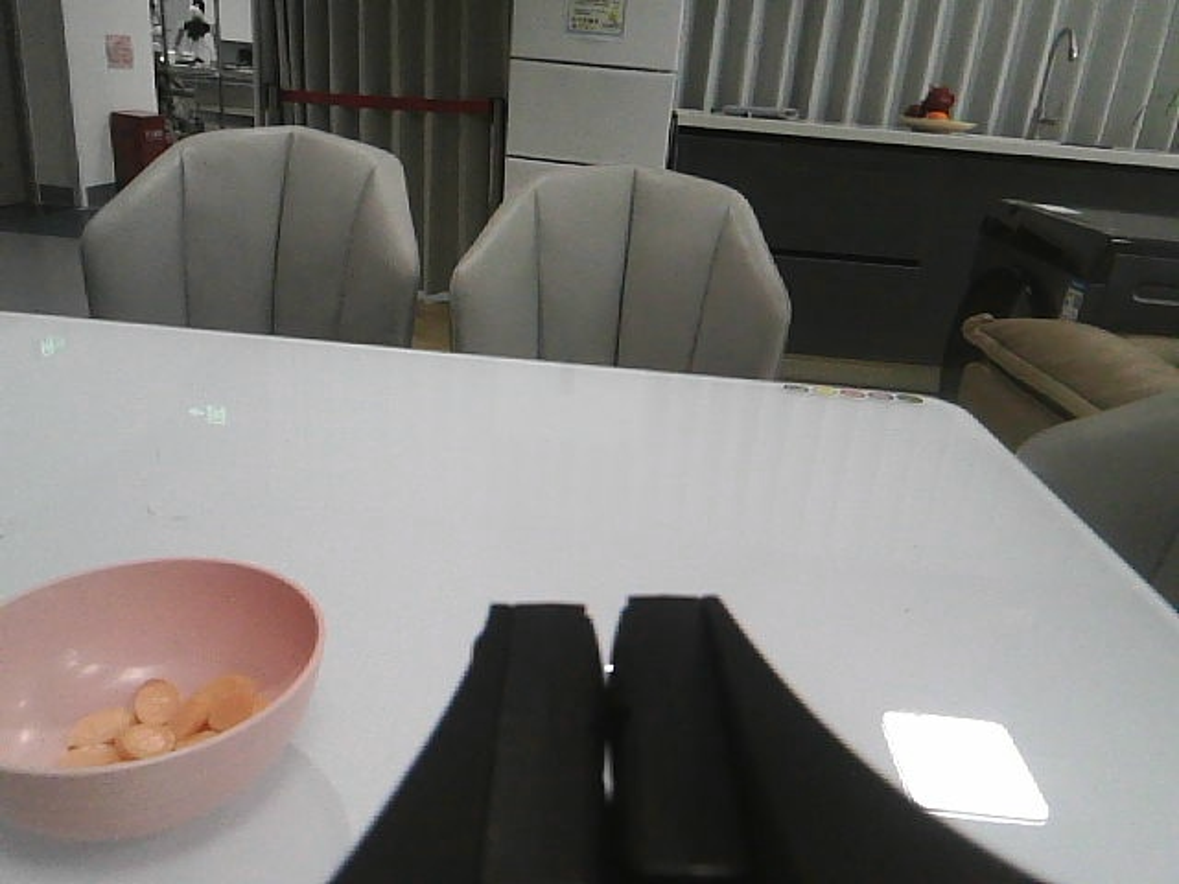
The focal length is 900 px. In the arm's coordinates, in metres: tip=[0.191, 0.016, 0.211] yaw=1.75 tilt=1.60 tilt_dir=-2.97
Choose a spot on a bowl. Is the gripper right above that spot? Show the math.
Bowl: pixel (87, 636)
Spot straight below the gripper: below the image
Gap right in the image: about -0.200 m
Gap up in the image: about 0.219 m
Image right, in the arm's axes = (cos(yaw), sin(yaw)) = (cos(1.75), sin(1.75)) = (-0.178, 0.984)
Image up, in the arm's axes = (-sin(yaw), cos(yaw)) = (-0.984, -0.178)
Move = gap right * image right + gap up * image up = -0.200 * (-0.178, 0.984) + 0.219 * (-0.984, -0.178) = (-0.180, -0.236) m
Goal = tip + move = (0.191, 0.016) + (-0.180, -0.236) = (0.011, -0.220) m
Length of the move = sqrt((-0.180)^2 + (-0.236)^2) = 0.297 m
Lined up (within 0.02 m)? 0.297 >= 0.02, so no
